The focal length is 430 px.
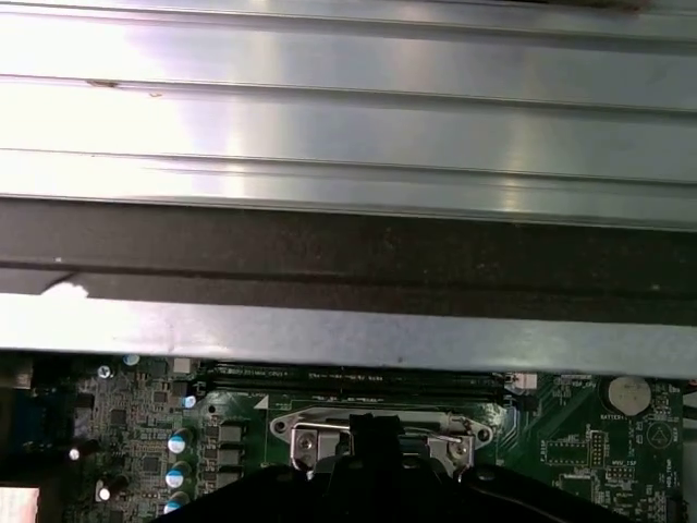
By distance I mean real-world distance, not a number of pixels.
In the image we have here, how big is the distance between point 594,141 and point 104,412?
285 millimetres

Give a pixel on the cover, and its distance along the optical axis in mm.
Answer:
(306, 437), 193 mm

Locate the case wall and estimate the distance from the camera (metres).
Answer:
(350, 263), 0.052 metres

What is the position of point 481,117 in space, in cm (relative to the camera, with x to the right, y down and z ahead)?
(7.3, -8.2, 23.4)

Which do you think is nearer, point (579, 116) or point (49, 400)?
point (49, 400)

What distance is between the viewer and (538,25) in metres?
0.232

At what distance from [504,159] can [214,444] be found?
0.207 metres

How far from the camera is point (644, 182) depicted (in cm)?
23.6

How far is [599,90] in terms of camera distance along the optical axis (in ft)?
0.763

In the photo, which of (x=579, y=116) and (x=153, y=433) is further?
(x=579, y=116)

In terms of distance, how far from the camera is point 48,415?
7.57 inches

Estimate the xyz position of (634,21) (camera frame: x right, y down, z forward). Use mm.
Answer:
(156, -134, 232)

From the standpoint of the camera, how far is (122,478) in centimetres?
19.3

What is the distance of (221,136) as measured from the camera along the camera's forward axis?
234 mm

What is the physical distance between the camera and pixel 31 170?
232 mm

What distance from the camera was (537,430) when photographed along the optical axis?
200 millimetres

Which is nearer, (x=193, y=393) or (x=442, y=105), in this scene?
(x=193, y=393)

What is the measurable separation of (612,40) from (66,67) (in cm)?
29.7

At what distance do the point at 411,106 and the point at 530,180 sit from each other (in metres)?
0.078
